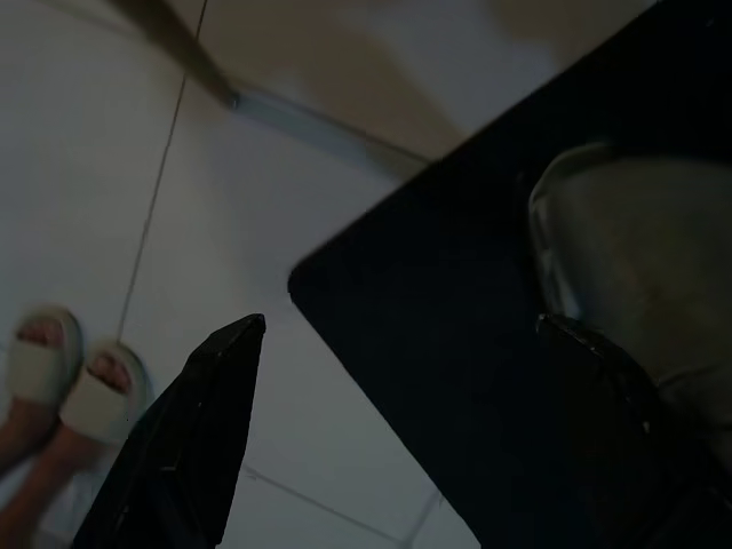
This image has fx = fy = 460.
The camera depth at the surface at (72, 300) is 59 cm.
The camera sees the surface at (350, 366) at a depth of 55 cm.
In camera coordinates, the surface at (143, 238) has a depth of 56 cm.
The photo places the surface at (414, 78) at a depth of 47 cm.
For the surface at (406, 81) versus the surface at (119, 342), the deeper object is the surface at (119, 342).
